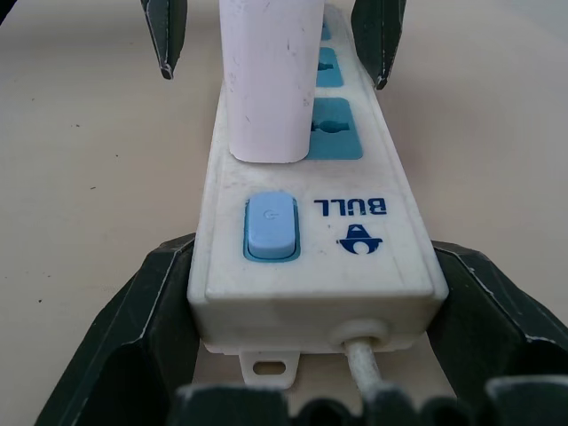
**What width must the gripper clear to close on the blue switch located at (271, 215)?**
11 mm

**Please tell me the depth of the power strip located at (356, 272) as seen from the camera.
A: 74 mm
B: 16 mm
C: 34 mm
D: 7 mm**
A

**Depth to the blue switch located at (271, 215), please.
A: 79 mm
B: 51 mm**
A

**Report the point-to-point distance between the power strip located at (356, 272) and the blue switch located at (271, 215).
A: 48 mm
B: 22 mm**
B

